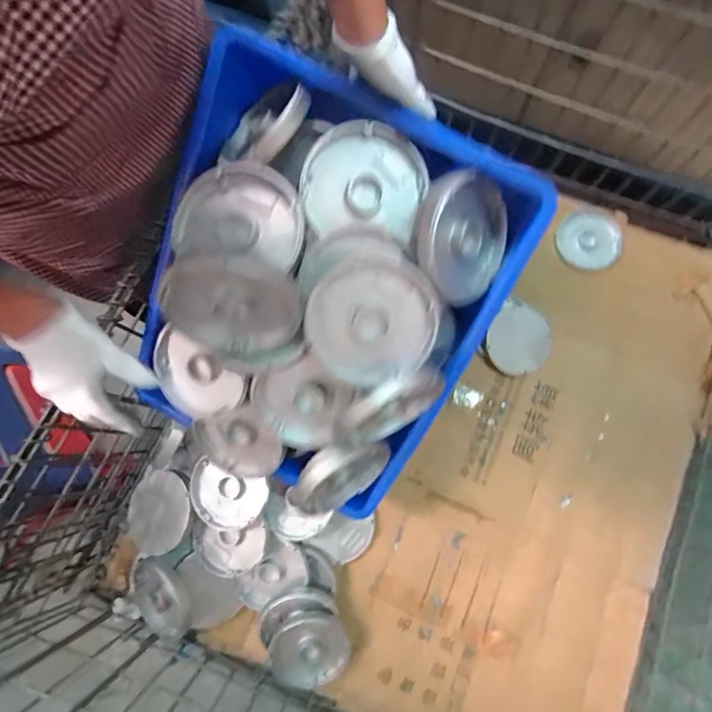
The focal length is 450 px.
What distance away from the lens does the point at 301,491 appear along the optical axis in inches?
24.44

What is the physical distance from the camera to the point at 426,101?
0.457m

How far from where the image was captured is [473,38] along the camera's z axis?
0.751 metres

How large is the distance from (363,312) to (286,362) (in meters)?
0.114

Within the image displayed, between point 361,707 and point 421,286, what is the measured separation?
77.9 cm

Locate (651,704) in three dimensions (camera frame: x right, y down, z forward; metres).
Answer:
(0.493, 0.577, 0.769)

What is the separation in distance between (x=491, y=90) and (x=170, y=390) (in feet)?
2.617

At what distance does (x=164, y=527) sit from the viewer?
30.75 inches

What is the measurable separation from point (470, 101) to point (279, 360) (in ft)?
2.343

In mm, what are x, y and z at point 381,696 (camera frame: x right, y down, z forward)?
(46, 599, 835)

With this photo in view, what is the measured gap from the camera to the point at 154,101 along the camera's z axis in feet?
1.804

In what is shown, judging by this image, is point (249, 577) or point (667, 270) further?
point (667, 270)

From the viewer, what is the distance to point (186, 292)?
1.529ft

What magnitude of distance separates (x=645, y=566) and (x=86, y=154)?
3.715 ft

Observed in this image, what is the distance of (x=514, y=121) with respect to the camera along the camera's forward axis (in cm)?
90.0

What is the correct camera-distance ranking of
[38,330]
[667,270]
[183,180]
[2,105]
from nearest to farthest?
1. [2,105]
2. [38,330]
3. [183,180]
4. [667,270]

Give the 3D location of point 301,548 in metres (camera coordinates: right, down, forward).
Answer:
(-0.095, 0.341, 0.829)

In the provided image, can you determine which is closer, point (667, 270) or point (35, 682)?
point (35, 682)

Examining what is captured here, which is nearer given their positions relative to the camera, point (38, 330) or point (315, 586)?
point (38, 330)

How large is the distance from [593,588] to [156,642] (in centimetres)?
79.3

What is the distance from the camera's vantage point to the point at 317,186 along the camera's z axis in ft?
1.583

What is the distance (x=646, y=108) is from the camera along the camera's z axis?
712 mm

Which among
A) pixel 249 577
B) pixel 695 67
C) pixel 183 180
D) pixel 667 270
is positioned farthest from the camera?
pixel 667 270
